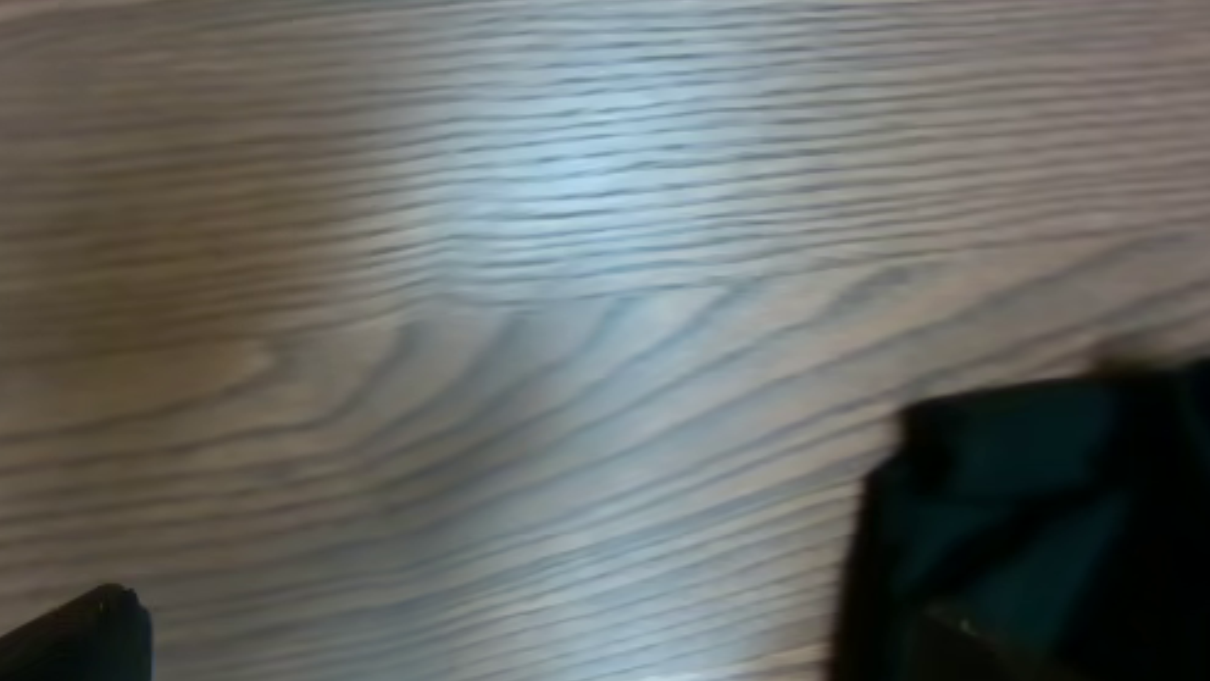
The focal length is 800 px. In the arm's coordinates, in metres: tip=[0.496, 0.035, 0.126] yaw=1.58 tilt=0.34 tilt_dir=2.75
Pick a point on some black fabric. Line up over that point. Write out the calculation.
Black fabric: at (1089, 508)
Where the gripper would land: (462, 404)
Error right in the image ≈ 0.194 m
Error up in the image ≈ -0.036 m
Image right, in the arm's axes = (cos(yaw), sin(yaw)) = (cos(1.58), sin(1.58)) = (-0.009, 1.000)
Image up, in the arm's axes = (-sin(yaw), cos(yaw)) = (-1.000, -0.009)
Move = error right × image right + error up × image up = 0.194 × (-0.009, 1.000) + (-0.036) × (-1.000, -0.009) = (0.034, 0.194) m
Goal = tip + move = (0.496, 0.035) + (0.034, 0.194) = (0.530, 0.229) m
Distance to move = √(0.034² + 0.194²) = 0.197 m
Lined up already (within 0.02 m)? 0.197 ≥ 0.02, so no
